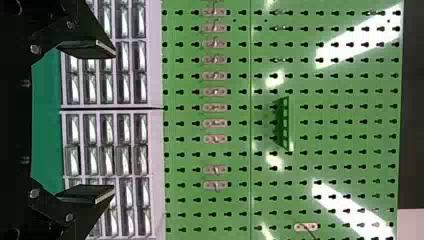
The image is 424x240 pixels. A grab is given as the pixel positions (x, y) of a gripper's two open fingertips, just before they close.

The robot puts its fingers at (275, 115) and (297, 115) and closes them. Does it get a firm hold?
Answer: Yes

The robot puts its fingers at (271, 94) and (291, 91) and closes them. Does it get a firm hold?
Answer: No

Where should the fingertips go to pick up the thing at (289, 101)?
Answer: [[276, 123], [297, 123]]

